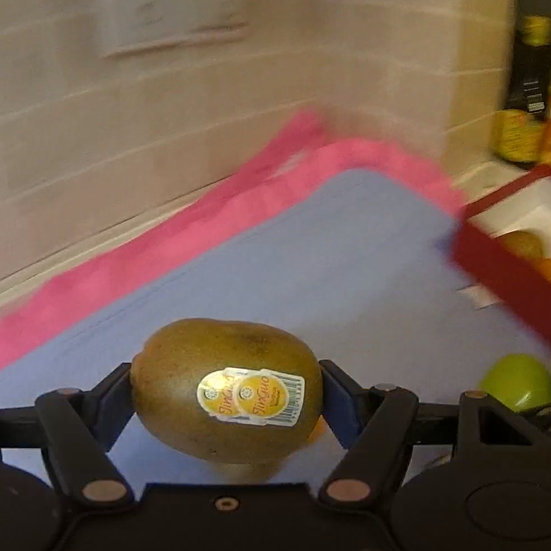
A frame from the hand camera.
> If something struck the red box seen at (526, 293) on its left as seen in the photo, would the red box seen at (526, 293) move toward the edge or the middle of the frame?
(A) the edge
(B) the middle
(A) the edge
> With the socket plate seen at (169, 13) in the right hand and the brown kiwi seen at (224, 360) in the left, each pinched across its width, which hand has the larger gap between its fingers, left arm or right arm?
(A) left arm
(B) right arm
(B) right arm
